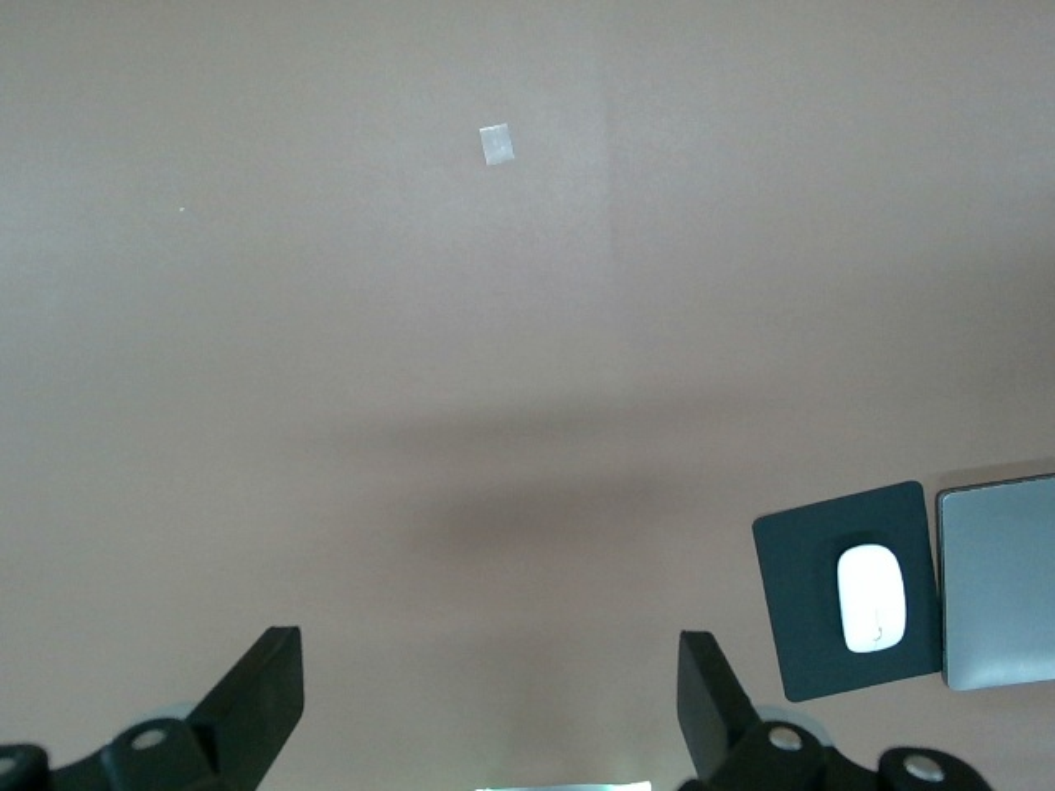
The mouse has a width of 6.2 centimeters.
